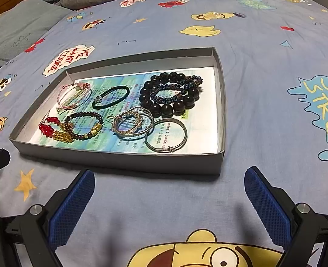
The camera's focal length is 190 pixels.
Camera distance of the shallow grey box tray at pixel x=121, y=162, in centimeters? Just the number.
16.8

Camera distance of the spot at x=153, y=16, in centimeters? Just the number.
54.1

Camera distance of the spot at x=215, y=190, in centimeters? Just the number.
15.5

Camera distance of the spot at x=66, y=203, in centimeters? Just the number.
7.7

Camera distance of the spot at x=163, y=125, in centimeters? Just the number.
21.7

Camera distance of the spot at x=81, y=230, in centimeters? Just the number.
15.4

